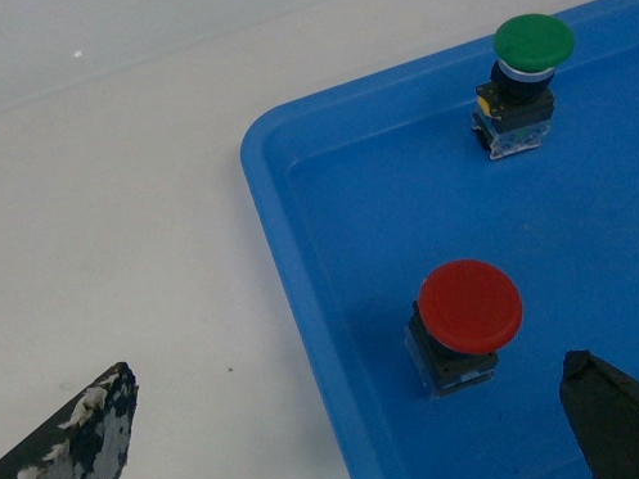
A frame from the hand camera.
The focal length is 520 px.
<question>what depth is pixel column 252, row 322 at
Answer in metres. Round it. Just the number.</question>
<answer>0.29</answer>
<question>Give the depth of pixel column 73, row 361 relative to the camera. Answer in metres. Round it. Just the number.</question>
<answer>0.29</answer>
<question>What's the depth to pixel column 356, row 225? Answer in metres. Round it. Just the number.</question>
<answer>0.31</answer>
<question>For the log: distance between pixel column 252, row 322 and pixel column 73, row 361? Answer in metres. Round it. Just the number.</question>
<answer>0.10</answer>
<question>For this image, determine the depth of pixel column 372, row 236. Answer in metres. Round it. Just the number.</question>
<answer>0.31</answer>
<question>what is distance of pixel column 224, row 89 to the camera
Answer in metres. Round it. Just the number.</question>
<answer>0.39</answer>
